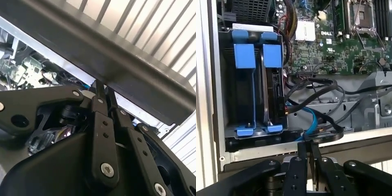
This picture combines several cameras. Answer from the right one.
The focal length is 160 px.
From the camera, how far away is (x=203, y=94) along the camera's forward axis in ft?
0.99

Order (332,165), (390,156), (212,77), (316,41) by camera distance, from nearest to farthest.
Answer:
(332,165)
(212,77)
(390,156)
(316,41)

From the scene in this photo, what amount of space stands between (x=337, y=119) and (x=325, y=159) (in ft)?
0.52

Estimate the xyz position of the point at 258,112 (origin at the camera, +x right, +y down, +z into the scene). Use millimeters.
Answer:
(-45, 19, 208)

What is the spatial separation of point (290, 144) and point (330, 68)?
236 mm

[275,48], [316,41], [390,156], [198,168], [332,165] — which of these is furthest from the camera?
[316,41]

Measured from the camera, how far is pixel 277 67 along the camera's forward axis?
0.606 feet

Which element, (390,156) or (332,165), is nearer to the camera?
(332,165)

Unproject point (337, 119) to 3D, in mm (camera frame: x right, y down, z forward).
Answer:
(71, 36, 267)

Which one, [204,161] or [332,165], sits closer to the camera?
[332,165]

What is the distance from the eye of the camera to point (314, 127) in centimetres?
19.0

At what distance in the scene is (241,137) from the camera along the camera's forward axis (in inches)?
6.66

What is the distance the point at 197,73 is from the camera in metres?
0.30

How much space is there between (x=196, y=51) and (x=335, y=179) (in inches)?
12.94

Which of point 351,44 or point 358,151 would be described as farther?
point 351,44

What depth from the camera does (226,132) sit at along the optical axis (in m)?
0.17

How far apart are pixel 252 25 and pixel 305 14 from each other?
0.20m

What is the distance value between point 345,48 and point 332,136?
265 mm

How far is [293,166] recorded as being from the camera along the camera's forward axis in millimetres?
101

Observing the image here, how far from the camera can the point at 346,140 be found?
0.20 meters

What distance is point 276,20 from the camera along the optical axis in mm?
324

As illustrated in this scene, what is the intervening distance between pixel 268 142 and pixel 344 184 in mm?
106

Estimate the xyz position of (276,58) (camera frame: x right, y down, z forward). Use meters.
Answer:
(-0.020, -0.044, 0.183)
